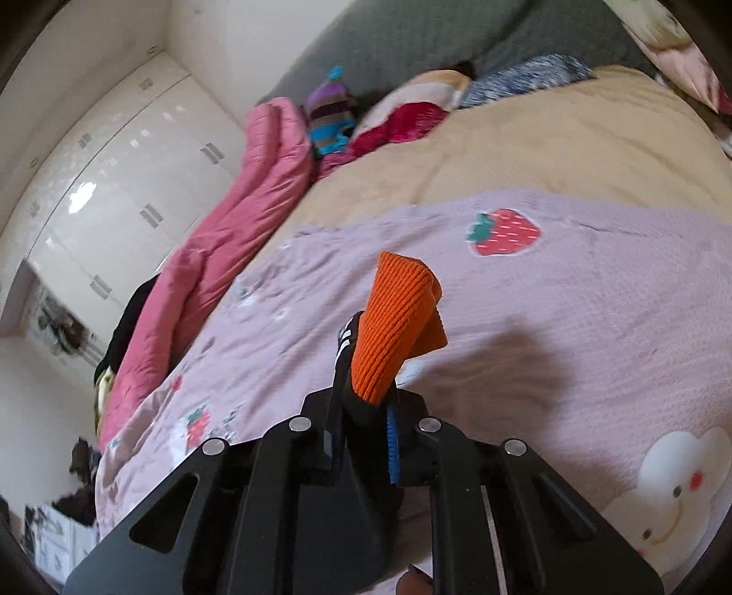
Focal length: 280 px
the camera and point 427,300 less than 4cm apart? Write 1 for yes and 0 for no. 0
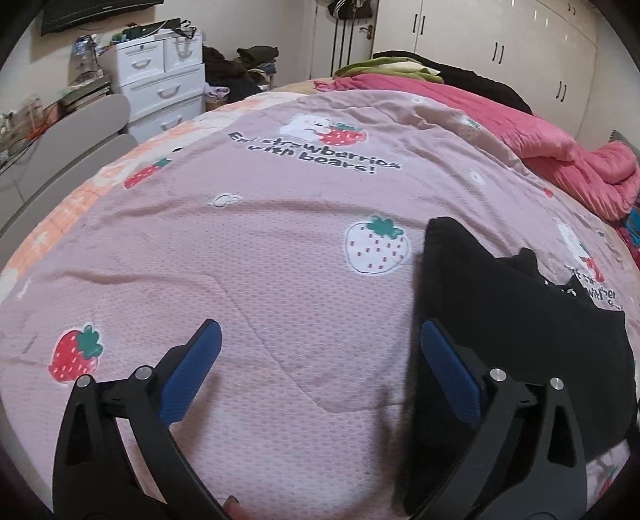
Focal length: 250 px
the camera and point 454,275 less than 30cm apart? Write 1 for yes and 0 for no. 1
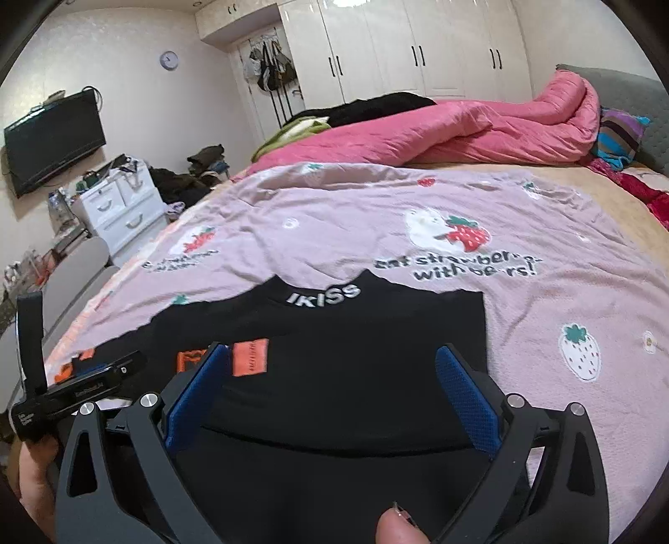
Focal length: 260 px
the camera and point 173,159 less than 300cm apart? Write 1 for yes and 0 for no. 1
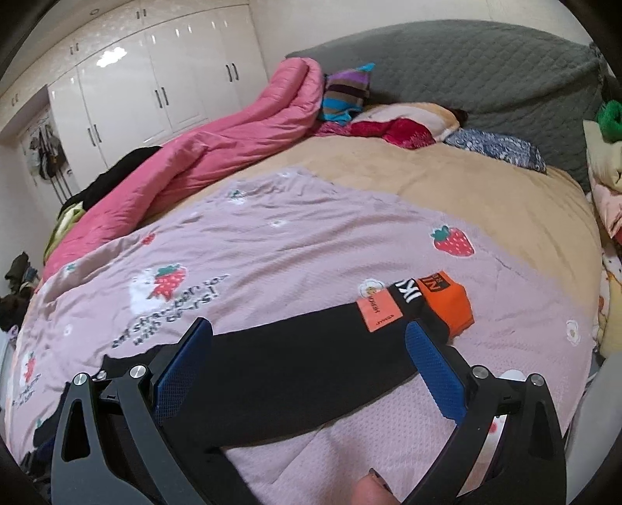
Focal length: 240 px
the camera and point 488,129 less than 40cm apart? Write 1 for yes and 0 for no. 0
